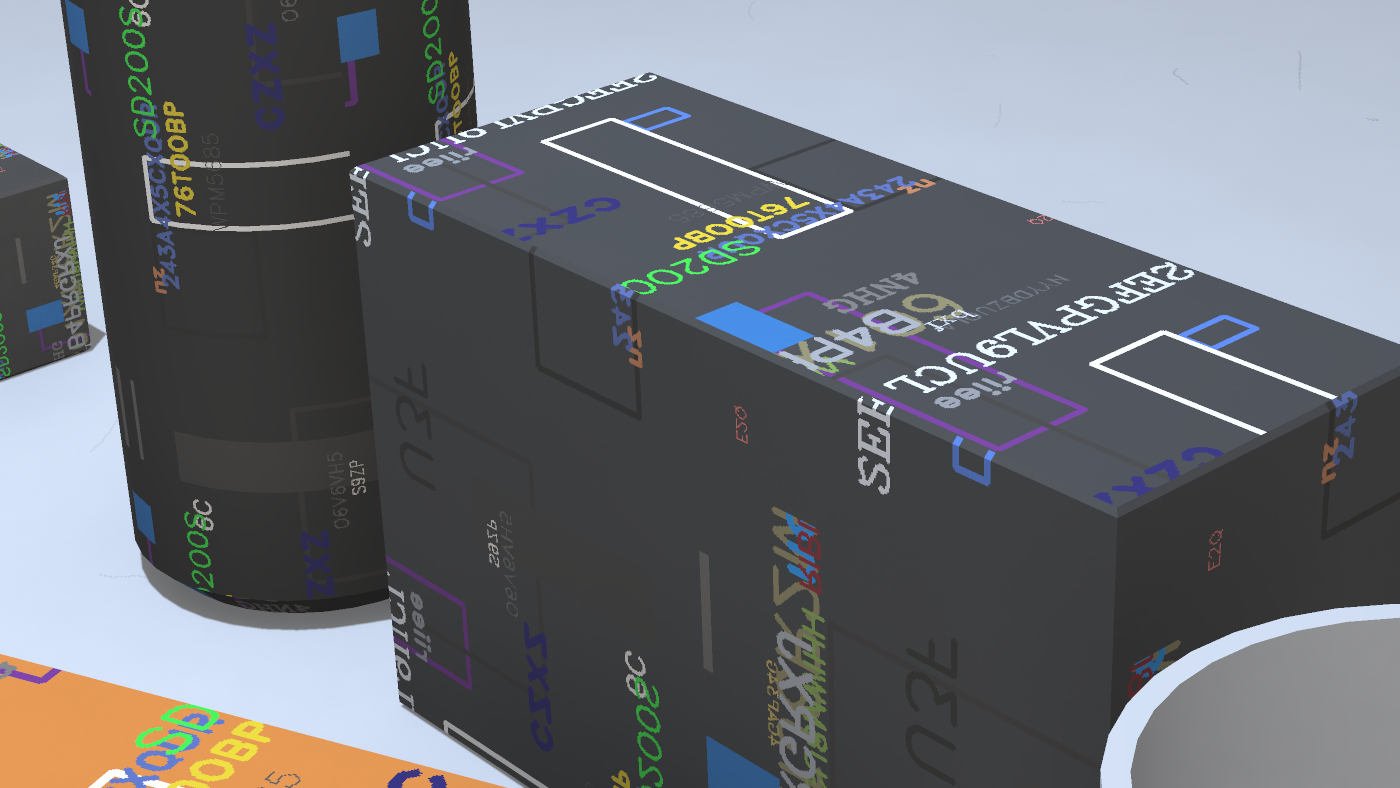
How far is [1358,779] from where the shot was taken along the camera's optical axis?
1.048 feet

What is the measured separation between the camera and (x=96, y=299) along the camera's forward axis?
24.48 inches

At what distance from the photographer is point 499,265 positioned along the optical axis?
1.321 feet

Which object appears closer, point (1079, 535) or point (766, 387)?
point (1079, 535)

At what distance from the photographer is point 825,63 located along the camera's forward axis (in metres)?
0.745

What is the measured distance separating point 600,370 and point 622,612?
0.125ft

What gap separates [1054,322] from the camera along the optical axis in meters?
0.367

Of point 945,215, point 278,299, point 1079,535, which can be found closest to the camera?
point 1079,535

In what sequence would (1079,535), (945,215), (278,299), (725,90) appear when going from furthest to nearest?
(725,90), (278,299), (945,215), (1079,535)

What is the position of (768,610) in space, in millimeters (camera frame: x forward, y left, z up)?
(379, -9, -29)

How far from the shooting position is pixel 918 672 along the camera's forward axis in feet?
1.175

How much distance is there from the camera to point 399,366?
1.420 ft

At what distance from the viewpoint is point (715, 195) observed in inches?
16.15

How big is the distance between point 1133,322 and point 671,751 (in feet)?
0.313

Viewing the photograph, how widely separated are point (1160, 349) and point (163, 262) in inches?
7.16

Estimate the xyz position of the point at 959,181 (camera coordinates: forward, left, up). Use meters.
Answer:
(0.667, -0.061, 0.050)

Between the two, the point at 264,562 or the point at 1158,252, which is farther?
the point at 1158,252

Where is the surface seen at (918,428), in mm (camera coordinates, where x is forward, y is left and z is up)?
(343, -27, -4)

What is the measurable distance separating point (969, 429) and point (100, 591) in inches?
8.60

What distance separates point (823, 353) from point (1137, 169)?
325mm

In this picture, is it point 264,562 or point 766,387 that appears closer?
point 766,387

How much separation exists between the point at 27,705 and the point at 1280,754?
199 millimetres

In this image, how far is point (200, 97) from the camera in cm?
44.8
